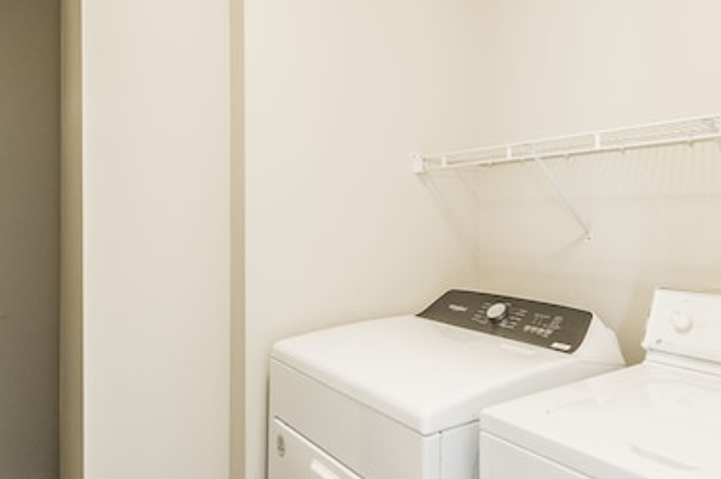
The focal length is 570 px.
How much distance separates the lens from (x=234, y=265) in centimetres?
173

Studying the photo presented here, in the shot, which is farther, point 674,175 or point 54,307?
point 54,307

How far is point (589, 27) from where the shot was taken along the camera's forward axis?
65.7 inches

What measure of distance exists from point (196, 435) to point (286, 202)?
72cm

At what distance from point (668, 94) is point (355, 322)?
113cm

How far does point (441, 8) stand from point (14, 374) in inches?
94.3

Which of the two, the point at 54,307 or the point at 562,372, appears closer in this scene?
the point at 562,372

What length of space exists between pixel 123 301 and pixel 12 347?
1.42 meters

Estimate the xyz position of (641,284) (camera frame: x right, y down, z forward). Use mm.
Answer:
(792, 126, 1548)

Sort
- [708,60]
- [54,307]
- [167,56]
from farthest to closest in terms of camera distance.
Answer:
[54,307] → [167,56] → [708,60]

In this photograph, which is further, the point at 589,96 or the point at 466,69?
the point at 466,69

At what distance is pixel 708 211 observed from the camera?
138 cm

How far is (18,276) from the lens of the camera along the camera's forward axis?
271cm

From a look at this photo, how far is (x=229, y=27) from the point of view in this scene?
172cm

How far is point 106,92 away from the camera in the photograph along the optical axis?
5.20ft

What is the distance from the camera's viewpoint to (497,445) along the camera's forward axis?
1.02 meters

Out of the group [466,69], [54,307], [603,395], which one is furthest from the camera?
[54,307]

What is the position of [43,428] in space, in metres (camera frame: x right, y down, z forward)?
(-1.40, 0.84, 2.79)

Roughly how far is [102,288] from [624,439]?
1317 mm

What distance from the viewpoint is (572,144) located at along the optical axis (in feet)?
5.53

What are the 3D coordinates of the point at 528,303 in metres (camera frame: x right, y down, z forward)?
(0.48, 0.18, 1.61)

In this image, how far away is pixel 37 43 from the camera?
105 inches

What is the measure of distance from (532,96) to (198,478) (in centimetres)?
158
